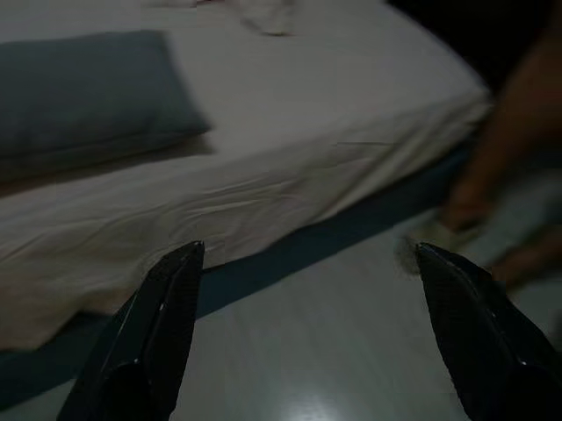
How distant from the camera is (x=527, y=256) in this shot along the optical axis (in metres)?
0.818

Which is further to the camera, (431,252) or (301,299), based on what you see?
(301,299)

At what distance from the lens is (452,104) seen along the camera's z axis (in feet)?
2.508

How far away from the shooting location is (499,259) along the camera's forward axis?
2.844 ft

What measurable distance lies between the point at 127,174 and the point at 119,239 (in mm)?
106

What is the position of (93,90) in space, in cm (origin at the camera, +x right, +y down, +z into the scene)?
(-25.3, -15.5, 48.4)

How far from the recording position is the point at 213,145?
1.943 ft

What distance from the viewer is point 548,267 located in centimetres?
81.1

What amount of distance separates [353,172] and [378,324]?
399 millimetres

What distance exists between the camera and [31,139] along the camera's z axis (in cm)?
45.4

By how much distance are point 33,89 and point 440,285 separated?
0.552 m

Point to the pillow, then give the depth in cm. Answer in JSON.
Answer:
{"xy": [80, 96], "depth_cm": 47.4}

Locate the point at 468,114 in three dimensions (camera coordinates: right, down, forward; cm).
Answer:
(42.2, -20.4, 79.7)

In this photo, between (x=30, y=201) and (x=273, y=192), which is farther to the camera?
(x=273, y=192)

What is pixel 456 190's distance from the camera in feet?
2.911

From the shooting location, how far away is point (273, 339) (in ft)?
2.794

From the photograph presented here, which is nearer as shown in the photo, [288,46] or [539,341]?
[539,341]
